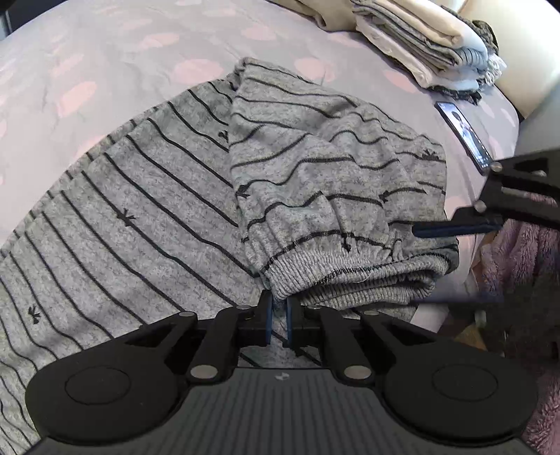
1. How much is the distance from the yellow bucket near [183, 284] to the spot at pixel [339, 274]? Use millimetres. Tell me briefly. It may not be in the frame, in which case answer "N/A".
N/A
2. Where in the image do you see the grey sweater, and how far from the camera (in millimetres)? It may not be in the frame, in which case answer "N/A".
[147, 196], 173 mm
3. Give a pixel on the lilac bedsheet, and its distance along the optical axis in millimetres. It may not be in the frame, in which case answer "N/A".
[105, 53], 269 mm
4. Find a lit phone. Give the pixel, then the depth in millimetres. It may not be in the frame, in which case answer "N/A".
[468, 137], 314 mm
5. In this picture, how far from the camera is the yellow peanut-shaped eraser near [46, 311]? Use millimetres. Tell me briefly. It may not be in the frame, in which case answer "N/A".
N/A
